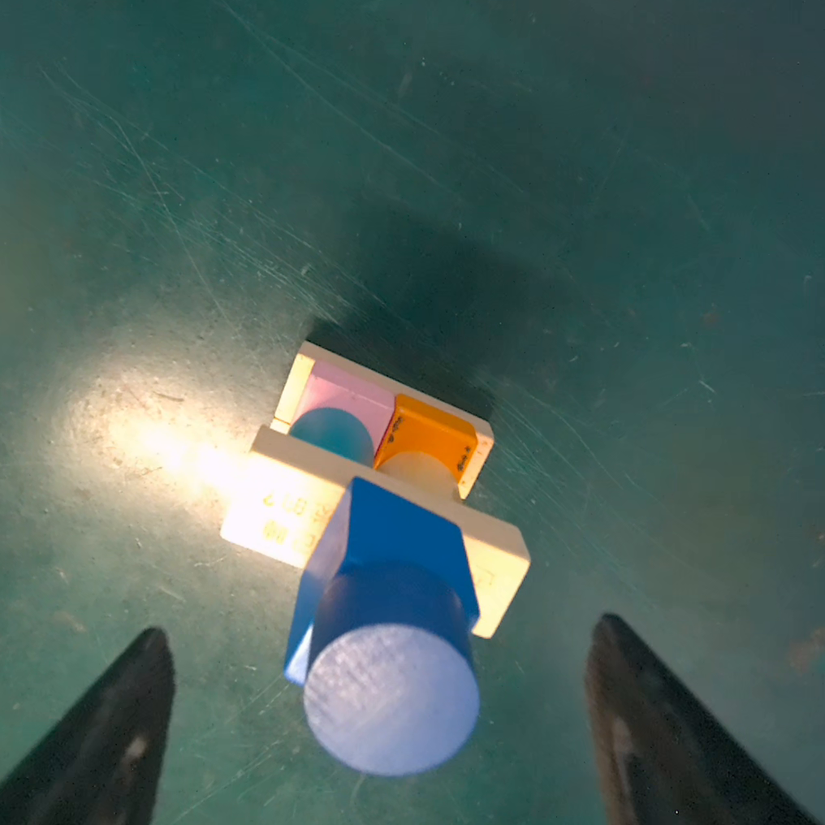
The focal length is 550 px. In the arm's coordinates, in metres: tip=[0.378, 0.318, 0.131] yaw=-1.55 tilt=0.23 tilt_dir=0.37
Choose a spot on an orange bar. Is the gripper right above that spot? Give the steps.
Orange bar: pixel (428, 430)
Going straight down, the gripper lands at: (361, 651)
Error right in the picture ≈ 0.014 m
Error up in the picture ≈ 0.003 m
Picture right, in the arm's axes = (cos(yaw), sin(yaw)) = (cos(-1.55), sin(-1.55)) = (0.021, -1.000)
Picture up, in the arm's axes = (-sin(yaw), cos(yaw)) = (1.000, 0.021)
Move = error right * picture right + error up * picture up = 0.014 * (0.021, -1.000) + 0.003 * (1.000, 0.021) = (0.003, -0.014) m
Goal = tip + move = (0.378, 0.318) + (0.003, -0.014) = (0.381, 0.304) m
Distance to move = sqrt(0.003^2 + (-0.014)^2) = 0.014 m
Lined up (within 0.02 m)? 0.014 < 0.02, so yes
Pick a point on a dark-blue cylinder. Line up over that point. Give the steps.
Dark-blue cylinder: pixel (391, 696)
Going straight down, the gripper lands at: (361, 651)
Error right in the picture ≈ 0.005 m
Error up in the picture ≈ 0.007 m, after correcting for the viewing angle (in raw pixels, the point is below the landing spot)
Picture right, in the arm's axes = (cos(yaw), sin(yaw)) = (cos(-1.55), sin(-1.55)) = (0.021, -1.000)
Picture up, in the arm's axes = (-sin(yaw), cos(yaw)) = (1.000, 0.021)
Move = error right * picture right + error up * picture up = 0.005 * (0.021, -1.000) + 0.007 * (1.000, 0.021) = (0.007, -0.005) m
Goal = tip + move = (0.378, 0.318) + (0.007, -0.005) = (0.385, 0.313) m
Distance to move = sqrt(0.007^2 + (-0.005)^2) = 0.009 m
Lined up already (within 0.02 m)? 0.009 < 0.02, so yes
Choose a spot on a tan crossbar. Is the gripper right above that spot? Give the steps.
Tan crossbar: pixel (282, 513)
Going straight down, the gripper lands at: (361, 651)
Error right in the picture ≈ -0.022 m
Error up in the picture ≈ 0.003 m
Picture right, in the arm's axes = (cos(yaw), sin(yaw)) = (cos(-1.55), sin(-1.55)) = (0.021, -1.000)
Picture up, in the arm's axes = (-sin(yaw), cos(yaw)) = (1.000, 0.021)
Move = error right * picture right + error up * picture up = -0.022 * (0.021, -1.000) + 0.003 * (1.000, 0.021) = (0.003, 0.022) m
Goal = tip + move = (0.378, 0.318) + (0.003, 0.022) = (0.381, 0.340) m
Distance to move = sqrt(0.003^2 + 0.022^2) = 0.022 m
Lined up (within 0.02 m)? 0.022 >= 0.02, so no
